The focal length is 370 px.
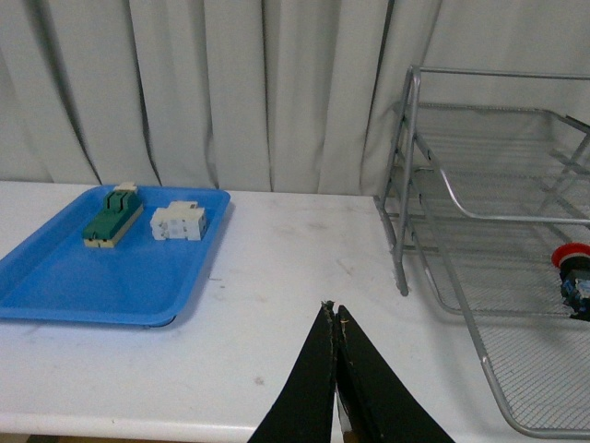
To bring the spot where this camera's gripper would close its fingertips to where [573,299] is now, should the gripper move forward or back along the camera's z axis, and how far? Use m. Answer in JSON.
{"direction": "forward", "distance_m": 0.222}

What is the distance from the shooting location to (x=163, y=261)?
1.757 feet

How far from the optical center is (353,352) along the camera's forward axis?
79 mm

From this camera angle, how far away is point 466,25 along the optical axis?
55.3 cm

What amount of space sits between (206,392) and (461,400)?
0.256m

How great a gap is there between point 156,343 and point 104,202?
0.286 m

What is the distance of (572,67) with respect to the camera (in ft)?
1.915

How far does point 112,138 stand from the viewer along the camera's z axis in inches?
26.34

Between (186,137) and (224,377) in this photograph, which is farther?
(186,137)

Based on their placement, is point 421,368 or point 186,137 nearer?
point 421,368

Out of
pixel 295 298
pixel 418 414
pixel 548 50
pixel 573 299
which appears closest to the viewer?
pixel 418 414

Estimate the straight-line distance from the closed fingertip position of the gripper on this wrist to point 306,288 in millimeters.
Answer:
404

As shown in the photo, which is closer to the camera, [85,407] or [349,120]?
[85,407]

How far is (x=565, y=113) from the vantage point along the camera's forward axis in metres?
0.615

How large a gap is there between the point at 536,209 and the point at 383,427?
707 millimetres

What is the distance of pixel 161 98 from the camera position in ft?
2.037

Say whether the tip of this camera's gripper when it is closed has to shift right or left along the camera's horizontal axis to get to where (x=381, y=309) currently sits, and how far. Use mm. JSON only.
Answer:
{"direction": "right", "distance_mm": 102}

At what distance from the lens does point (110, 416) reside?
34.1cm

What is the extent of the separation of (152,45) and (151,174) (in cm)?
23.3

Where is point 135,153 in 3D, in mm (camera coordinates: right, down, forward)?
(-295, -137, 682)

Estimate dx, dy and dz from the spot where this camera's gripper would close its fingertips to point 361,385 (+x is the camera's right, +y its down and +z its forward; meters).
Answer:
(0.004, 0.009, -0.032)

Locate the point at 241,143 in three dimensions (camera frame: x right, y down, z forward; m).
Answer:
(-0.098, -0.152, 0.671)

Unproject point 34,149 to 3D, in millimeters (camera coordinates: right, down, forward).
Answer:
(-490, -145, 686)

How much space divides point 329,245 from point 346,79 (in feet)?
0.873

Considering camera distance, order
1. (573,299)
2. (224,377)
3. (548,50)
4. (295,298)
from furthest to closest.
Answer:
(548,50) > (295,298) > (224,377) > (573,299)

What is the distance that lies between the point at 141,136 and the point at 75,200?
160mm

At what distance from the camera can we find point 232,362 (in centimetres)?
39.6
